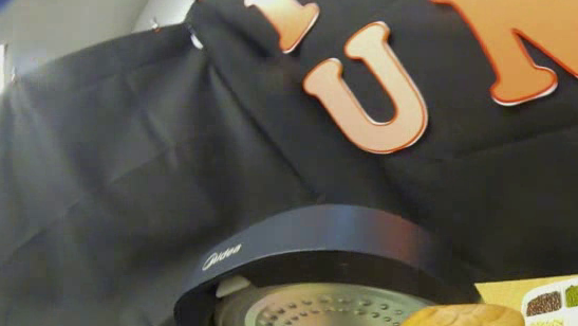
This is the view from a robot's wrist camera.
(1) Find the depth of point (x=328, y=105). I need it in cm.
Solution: approximately 82.1 cm
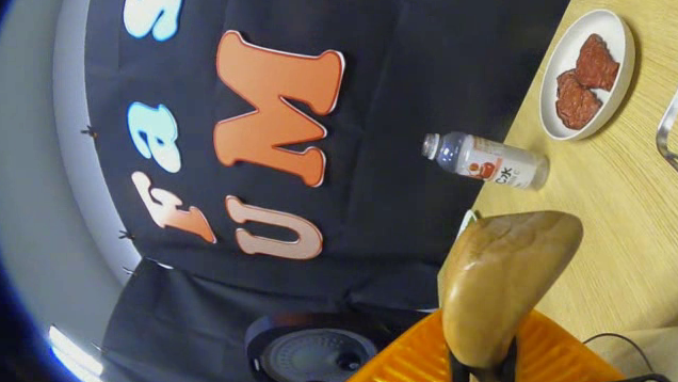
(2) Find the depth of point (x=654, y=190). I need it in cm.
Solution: approximately 21.6 cm
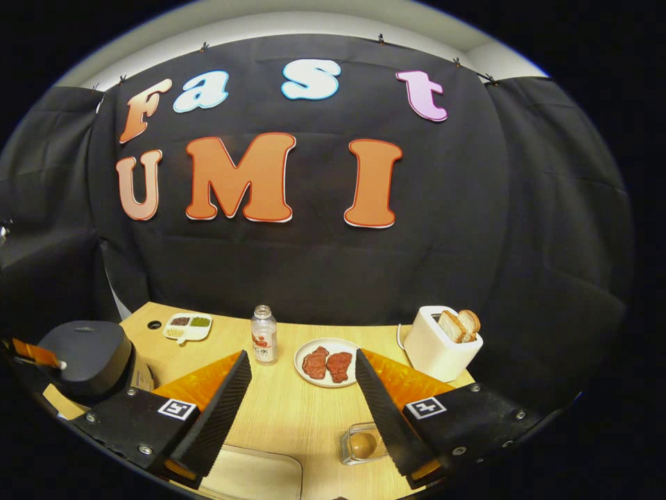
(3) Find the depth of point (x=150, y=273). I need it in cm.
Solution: approximately 67.5 cm
